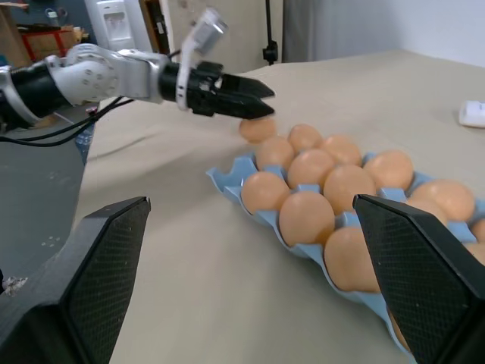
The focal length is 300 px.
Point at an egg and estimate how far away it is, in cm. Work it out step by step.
Pixel: (258, 129)
Edges: (240, 133), (276, 128)
Size in the image = sqrt((276 - 240)^2 + (133 - 128)^2) = 36 px
Physical size ≈ 4.7 cm
Distance = focal length * physical size / size in the image = 300 * 4.7 / 36 = 39.2 cm
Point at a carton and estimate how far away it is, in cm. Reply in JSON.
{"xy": [227, 177], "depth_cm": 29.7}
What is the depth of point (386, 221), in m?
0.08
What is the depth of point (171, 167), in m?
0.39
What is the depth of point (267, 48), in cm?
108.9
